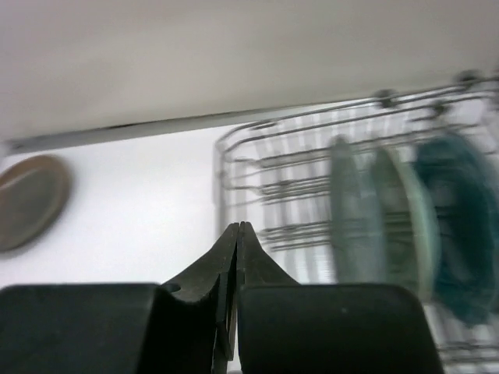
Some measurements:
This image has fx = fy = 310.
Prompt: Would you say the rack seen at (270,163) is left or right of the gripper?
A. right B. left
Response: A.

